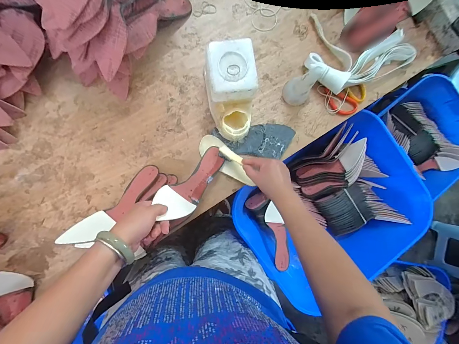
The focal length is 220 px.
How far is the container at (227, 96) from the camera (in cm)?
52.9
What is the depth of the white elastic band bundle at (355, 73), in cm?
58.9
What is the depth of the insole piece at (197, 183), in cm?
51.5
